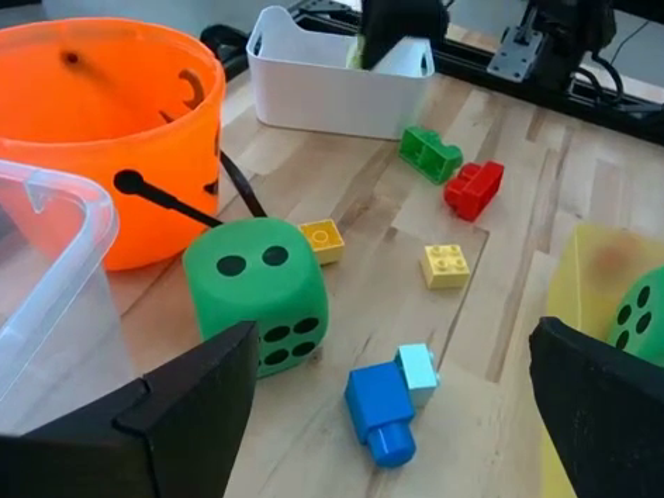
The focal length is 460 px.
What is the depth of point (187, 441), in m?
0.071
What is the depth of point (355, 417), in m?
0.292
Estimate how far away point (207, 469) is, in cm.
7.8
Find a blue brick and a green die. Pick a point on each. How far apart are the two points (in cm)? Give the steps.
Blue brick: at (379, 401), depth ≈ 28.2 cm
Green die: at (251, 265), depth ≈ 27.8 cm
Gap in the image plane ≈ 11.5 cm
Depth gap = 28.2 - 27.8 = 0.4 cm
Straight-line distance = √(gap in the image plane² + depth gap²) = √(11.5² + 0.4²) = 11.5 cm
